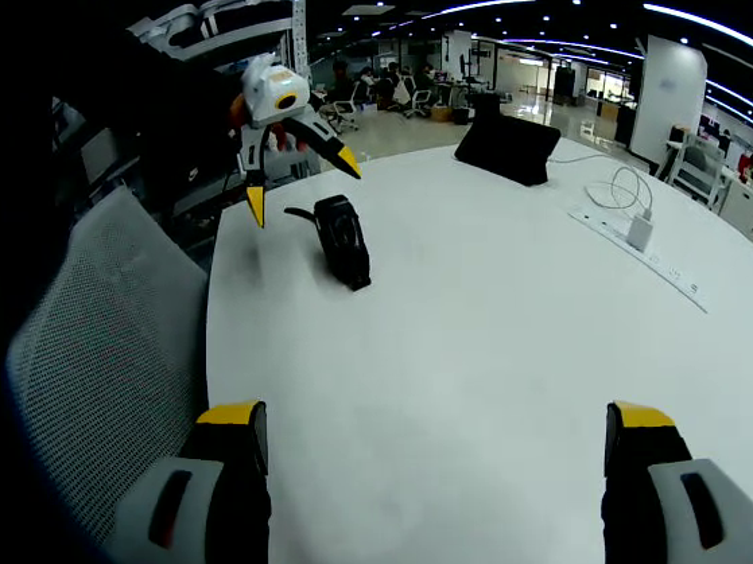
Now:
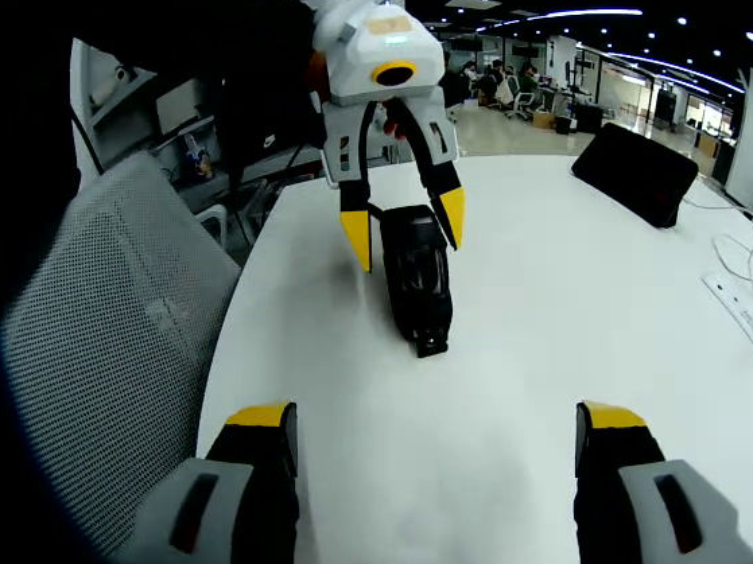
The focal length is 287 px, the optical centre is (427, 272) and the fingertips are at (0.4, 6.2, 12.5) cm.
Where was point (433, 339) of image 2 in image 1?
[360, 276]
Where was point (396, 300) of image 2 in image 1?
[331, 256]
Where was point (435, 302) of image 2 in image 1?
[357, 251]
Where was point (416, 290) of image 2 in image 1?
[344, 244]
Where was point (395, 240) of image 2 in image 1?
[328, 217]
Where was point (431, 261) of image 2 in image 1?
[350, 225]
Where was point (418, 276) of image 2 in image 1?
[344, 235]
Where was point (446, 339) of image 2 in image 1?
[368, 275]
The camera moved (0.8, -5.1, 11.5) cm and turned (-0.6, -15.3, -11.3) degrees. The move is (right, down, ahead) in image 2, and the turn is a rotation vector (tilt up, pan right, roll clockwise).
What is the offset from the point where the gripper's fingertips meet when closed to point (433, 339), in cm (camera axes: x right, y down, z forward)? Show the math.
In image 1: (360, 276)
Lens distortion: small
Without the rotation = (360, 276) rotated by (0.6, 15.3, 11.3) degrees = (438, 268)
Parallax in y = 268 - 339 = -71 px
Pixels from centre = 268 - 272 = -4 px
Depth = (focal length * move down - pixels from centre * move ahead) / parallax = (287 * (-5.1) - (-4) * 11.5) / (-71) = (-1463.7 - (-46)) / (-71) = -1417.7 / (-71) = 20.0 cm
Right of the camera = (x - centre x) * depth / focal length = (433 - 427) * 20.0 / 287 = 0.4 cm
Down from the camera = (y - centre y) * depth / focal length = (339 - 272) * 20.0 / 287 = 4.7 cm
From the fingertips = (right, down, depth) - fingertips = (0.4, 4.7, 20.0) - (0.4, 6.2, 12.5) = (0.0, -1.5, 7.5) cm
Would the fingertips close on that exact spot? no
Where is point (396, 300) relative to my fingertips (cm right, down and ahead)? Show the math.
In image 1: (331, 256)
Lens distortion: small
Without the rotation = (331, 256) rotated by (0.6, 15.3, 11.3) degrees = (415, 244)
Parallax in y = 244 - 300 = -56 px
Pixels from centre = 244 - 272 = -28 px
Depth = (focal length * move down - pixels from centre * move ahead) / parallax = (287 * (-5.1) - (-28) * 11.5) / (-56) = (-1463.7 - (-322)) / (-56) = -1141.7 / (-56) = 20.4 cm
Right of the camera = (x - centre x) * depth / focal length = (396 - 427) * 20.4 / 287 = -2.2 cm
Down from the camera = (y - centre y) * depth / focal length = (300 - 272) * 20.4 / 287 = 2.0 cm
From the fingertips = (right, down, depth) - fingertips = (-2.2, 2.0, 20.4) - (0.4, 6.2, 12.5) = (-2.6, -4.2, 7.9) cm
Would the fingertips close on that exact spot? no
